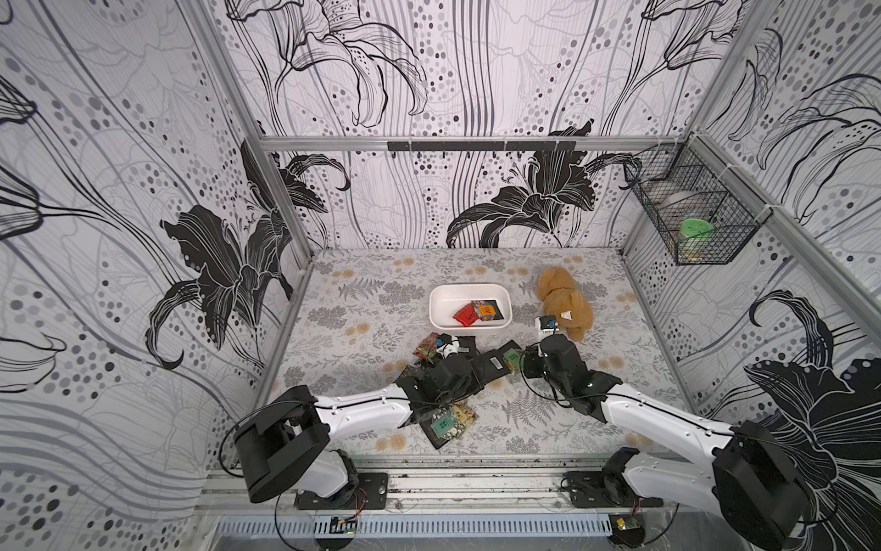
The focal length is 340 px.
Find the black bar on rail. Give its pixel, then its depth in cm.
(547, 146), 92.5 cm
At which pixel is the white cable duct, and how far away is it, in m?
(231, 527), 0.719 m
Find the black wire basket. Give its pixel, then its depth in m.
(700, 208), 0.811 m
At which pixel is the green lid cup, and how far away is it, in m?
(694, 237), 0.729 m
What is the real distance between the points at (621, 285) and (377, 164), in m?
0.890
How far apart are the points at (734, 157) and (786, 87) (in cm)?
15.2
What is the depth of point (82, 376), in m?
0.512
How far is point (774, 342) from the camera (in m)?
0.706
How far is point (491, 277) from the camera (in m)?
1.165
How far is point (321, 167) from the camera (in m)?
1.013
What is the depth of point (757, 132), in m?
0.745
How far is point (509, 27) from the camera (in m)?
0.750
